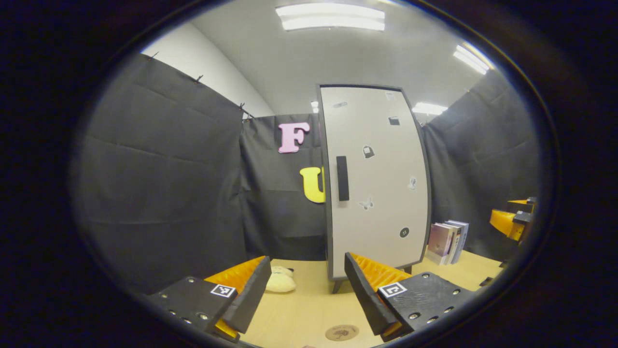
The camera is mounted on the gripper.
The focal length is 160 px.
<question>Measure the spot at <380, 253> to the spot at <285, 112>, straight line. Measure in centimeters. A rough figure will do.</question>
<answer>356 cm.</answer>
<question>Estimate depth: the spot at <175, 194>. Measure in centimeters. A rough figure will do.</question>
<answer>57 cm.</answer>
<question>Of the spot at <285, 112> and the spot at <363, 73>, which lies nearer to the camera?</question>
<answer>The spot at <363, 73>.</answer>
<question>For the spot at <378, 233> and the spot at <265, 100>, which is farther from the camera?</question>
<answer>The spot at <265, 100>.</answer>
<question>Is the spot at <380, 253> more distant from the camera than 90 cm? True or false?</question>
<answer>False.</answer>
<question>Depth estimate for the spot at <316, 200>, please. Measure in centimeters. A rough figure will do.</question>
<answer>107 cm.</answer>
<question>What's the distance between the spot at <363, 73> and the spot at <175, 194>? Measure in centimeters. A rough figure will do.</question>
<answer>297 cm.</answer>
